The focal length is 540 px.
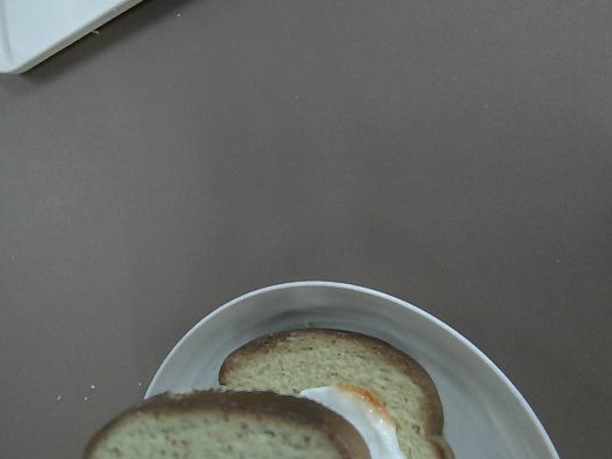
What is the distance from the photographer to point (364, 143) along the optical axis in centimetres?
26.3

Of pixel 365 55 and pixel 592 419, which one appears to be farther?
pixel 365 55

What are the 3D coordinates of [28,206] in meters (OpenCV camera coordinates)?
(-0.183, -0.016, 0.351)

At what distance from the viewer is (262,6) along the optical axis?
0.962 ft

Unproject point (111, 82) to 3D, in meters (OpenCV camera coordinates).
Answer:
(-0.121, -0.091, 0.332)

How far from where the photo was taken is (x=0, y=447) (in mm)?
341

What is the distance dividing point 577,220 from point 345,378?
11.5 centimetres

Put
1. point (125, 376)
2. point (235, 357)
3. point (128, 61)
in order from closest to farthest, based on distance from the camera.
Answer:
1. point (235, 357)
2. point (125, 376)
3. point (128, 61)

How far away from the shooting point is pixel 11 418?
0.34 meters

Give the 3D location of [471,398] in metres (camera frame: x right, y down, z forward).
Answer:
(0.068, 0.069, 0.225)

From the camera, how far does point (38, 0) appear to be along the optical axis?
0.36 m

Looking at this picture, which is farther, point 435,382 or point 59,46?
point 59,46

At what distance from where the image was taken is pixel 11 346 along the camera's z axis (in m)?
0.35

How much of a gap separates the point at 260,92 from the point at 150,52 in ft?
0.27

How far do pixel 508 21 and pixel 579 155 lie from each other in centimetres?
6.7

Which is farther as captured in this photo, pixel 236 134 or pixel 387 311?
pixel 236 134

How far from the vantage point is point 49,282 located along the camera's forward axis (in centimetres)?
33.7

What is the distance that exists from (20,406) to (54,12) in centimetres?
26.0

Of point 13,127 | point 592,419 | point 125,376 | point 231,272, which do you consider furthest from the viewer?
point 13,127

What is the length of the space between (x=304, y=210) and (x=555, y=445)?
148 mm

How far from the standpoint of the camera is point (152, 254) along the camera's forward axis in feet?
1.01

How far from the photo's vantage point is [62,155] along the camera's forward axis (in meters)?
0.34

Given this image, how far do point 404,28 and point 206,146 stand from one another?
0.12m
